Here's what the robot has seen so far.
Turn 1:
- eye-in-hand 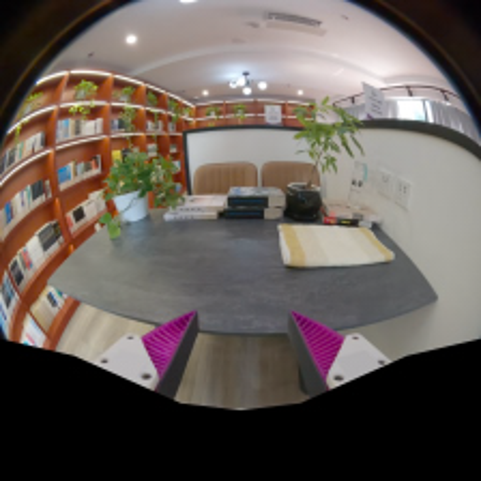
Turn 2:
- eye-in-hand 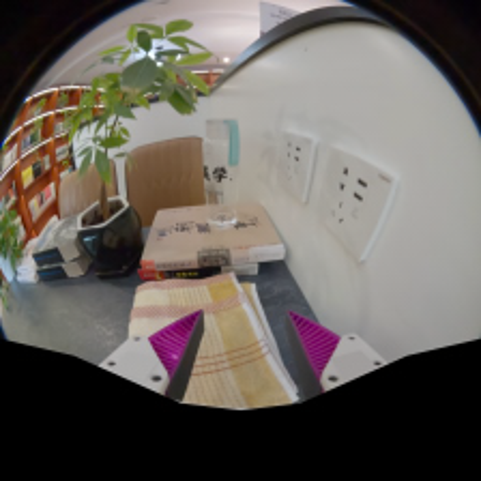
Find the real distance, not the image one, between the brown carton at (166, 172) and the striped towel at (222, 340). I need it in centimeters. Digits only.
77.2

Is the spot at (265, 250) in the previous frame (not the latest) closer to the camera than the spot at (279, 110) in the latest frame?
no

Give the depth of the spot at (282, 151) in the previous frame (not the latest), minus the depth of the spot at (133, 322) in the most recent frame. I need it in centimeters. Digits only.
133.3

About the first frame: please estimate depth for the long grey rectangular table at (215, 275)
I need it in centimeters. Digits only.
41.1

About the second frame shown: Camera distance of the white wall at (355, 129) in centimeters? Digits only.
12.5

